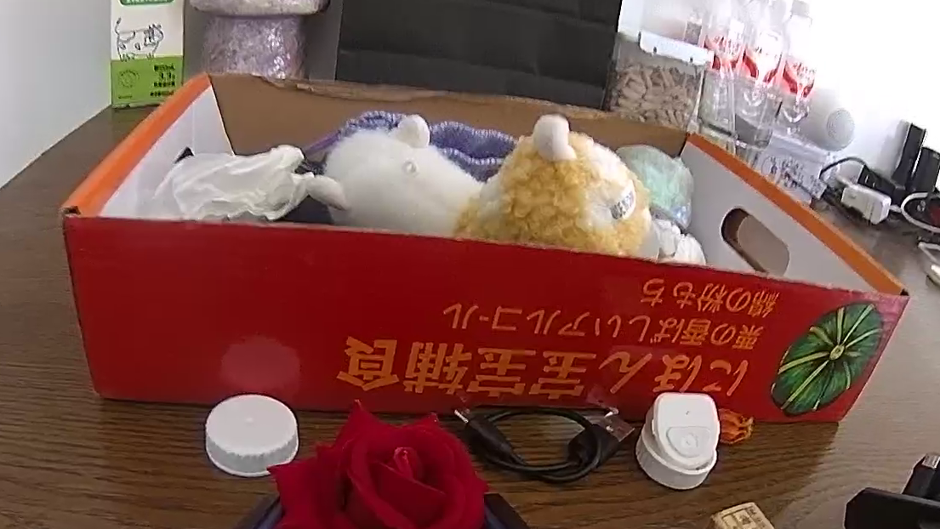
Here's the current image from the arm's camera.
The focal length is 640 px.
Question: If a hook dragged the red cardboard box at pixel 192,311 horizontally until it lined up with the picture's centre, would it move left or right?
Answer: right

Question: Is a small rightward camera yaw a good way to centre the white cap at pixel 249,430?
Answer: no

